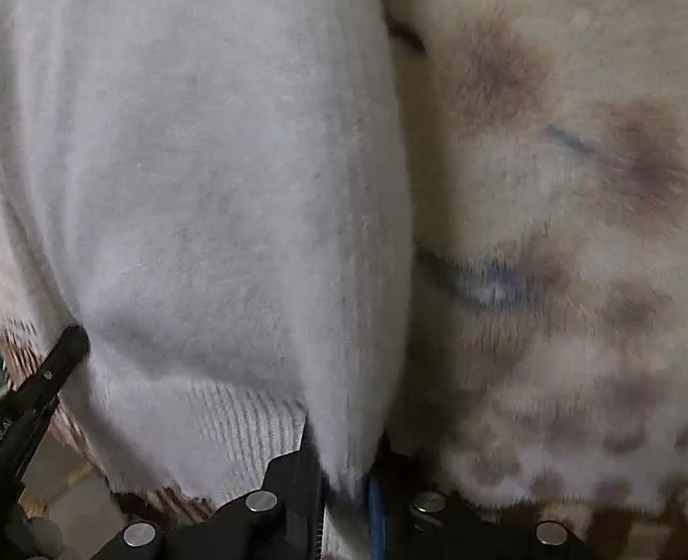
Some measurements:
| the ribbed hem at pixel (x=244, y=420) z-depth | 14.1cm |
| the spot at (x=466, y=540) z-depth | 6.3cm |
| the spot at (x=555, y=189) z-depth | 8.0cm |
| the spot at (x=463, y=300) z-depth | 10.0cm |
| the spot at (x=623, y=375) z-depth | 8.1cm |
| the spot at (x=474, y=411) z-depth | 11.0cm |
